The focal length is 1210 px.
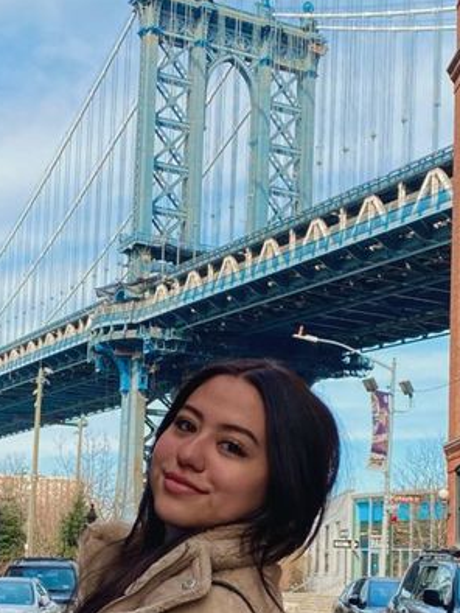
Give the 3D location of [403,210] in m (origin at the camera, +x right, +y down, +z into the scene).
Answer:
(6.04, -3.27, 43.07)

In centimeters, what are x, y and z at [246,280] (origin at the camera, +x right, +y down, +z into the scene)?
(66, -99, 4942)

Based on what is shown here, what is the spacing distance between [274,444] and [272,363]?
0.18 m

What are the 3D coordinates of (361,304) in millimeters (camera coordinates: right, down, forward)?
(5442, -53, 50681)

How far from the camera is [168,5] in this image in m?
73.7

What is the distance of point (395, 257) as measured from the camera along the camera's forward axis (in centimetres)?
4406

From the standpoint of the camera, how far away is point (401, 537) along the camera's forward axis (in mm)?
69493

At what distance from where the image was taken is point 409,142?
65623 millimetres

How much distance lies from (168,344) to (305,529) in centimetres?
5461

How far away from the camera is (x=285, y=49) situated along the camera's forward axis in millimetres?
75036

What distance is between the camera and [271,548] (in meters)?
1.63

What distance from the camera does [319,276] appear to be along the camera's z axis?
4701cm

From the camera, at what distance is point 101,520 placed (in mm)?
1945

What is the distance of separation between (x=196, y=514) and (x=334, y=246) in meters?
43.1

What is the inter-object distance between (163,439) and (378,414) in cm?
3504

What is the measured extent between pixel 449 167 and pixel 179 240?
2561cm

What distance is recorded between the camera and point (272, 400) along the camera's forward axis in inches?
68.8
